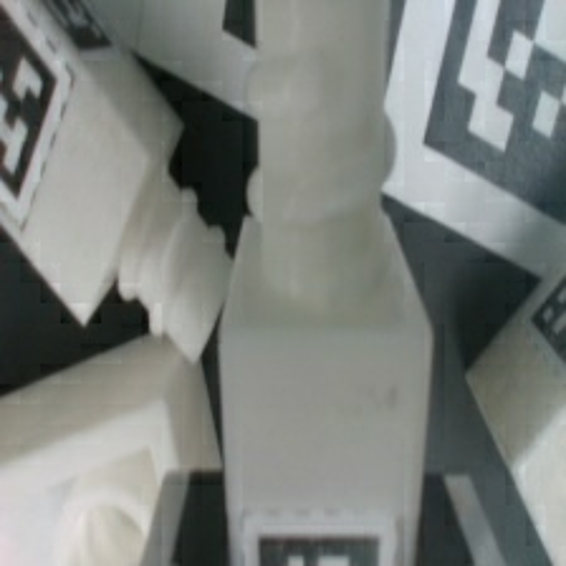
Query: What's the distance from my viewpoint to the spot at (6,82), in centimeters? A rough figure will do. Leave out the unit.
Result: 9
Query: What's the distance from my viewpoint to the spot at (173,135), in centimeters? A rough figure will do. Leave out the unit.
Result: 11
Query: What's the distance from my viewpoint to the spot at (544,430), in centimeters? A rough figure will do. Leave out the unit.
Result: 10
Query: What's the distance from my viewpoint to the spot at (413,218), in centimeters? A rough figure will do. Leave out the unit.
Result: 12
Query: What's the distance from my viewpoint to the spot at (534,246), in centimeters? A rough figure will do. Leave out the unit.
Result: 12
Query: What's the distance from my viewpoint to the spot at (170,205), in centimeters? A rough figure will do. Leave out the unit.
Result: 10
